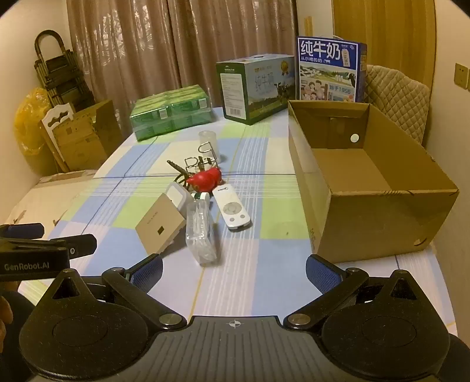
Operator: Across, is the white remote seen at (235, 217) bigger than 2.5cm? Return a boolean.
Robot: True
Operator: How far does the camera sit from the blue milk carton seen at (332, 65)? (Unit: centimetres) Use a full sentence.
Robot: From the viewpoint of this photo, the blue milk carton seen at (332, 65) is 55.2cm away.
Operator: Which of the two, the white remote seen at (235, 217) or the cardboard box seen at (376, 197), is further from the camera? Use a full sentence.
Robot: Between the white remote seen at (235, 217) and the cardboard box seen at (376, 197), the greater distance from the camera belongs to the white remote.
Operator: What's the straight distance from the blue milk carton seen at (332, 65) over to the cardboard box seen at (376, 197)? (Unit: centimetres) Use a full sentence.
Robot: A straight line from the blue milk carton seen at (332, 65) to the cardboard box seen at (376, 197) would be 57.8cm long.
